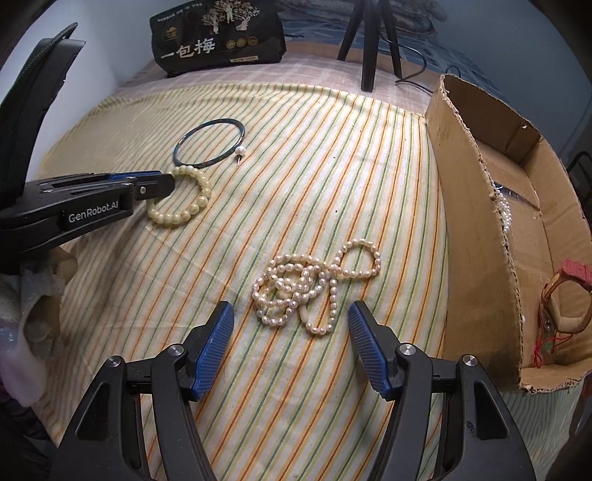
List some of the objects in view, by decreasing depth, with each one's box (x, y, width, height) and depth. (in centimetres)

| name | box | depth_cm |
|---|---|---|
| pearl necklace | [146, 165, 66, 63] | 14.3 |
| pearl necklace | [252, 239, 129, 97] | 12.1 |

